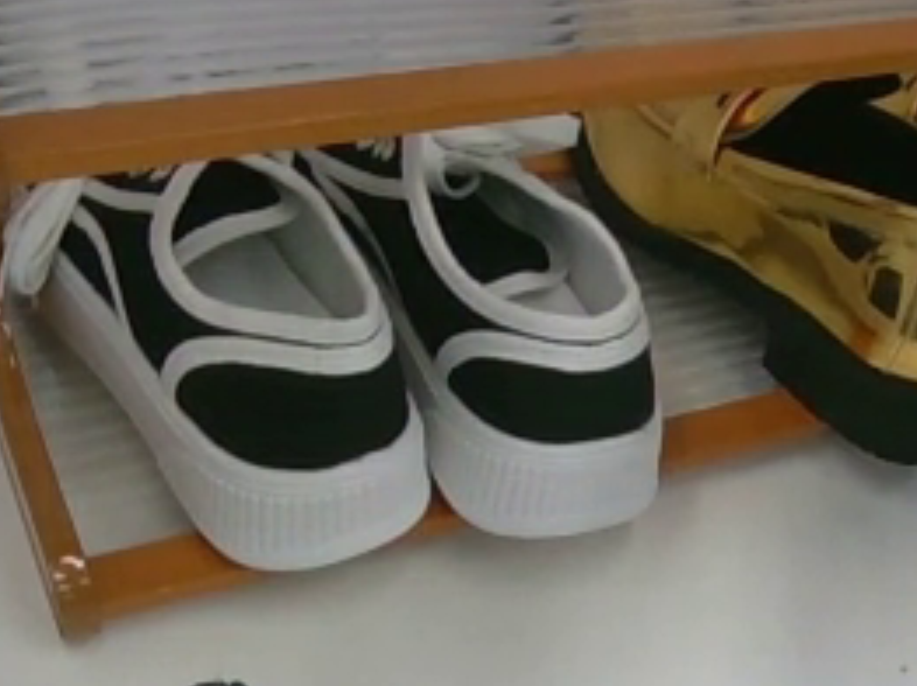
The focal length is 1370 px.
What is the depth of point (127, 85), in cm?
44.0
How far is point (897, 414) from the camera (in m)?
0.506
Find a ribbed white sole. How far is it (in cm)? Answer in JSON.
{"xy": [274, 519], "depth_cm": 41.7}
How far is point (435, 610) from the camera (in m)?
0.469
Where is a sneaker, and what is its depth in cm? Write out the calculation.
Position in the image: (211, 288)
Endpoints: (138, 426), (356, 250)
Span in the image = √((356 - 138)² + (426 - 250)²) = 280 px
Real span ≈ 9.0 cm
Distance = focal length · real span / span in the image = 1370 · 9.0 / 280 = 44.0 cm
